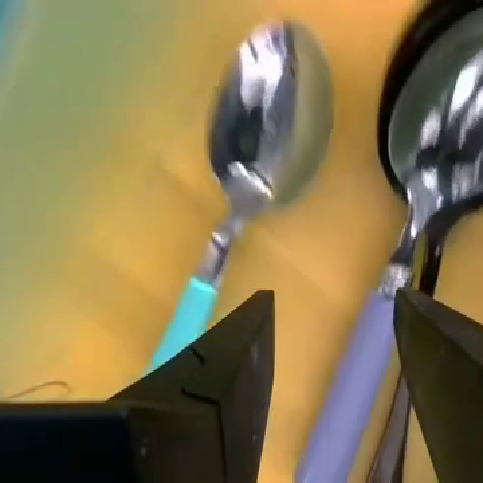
Sideways adjustment for the lavender-handled spoon at pixel (x=446, y=122)? 0.028 m to the right.
so is the teal-handled spoon at pixel (x=258, y=134) left of the tool tip or what
Write 1 for yes and 0 for no. 1
fingertips to the teal-handled spoon at pixel (x=258, y=134), forward component along the gripper's axis only? 0.033 m.
Along the line the hand is pointing, how far ahead of the fingertips does the lavender-handled spoon at pixel (x=446, y=122) lie? 0.026 m.
how about the lavender-handled spoon at pixel (x=446, y=122), up or down from the tool axis in the gripper cam? Up.
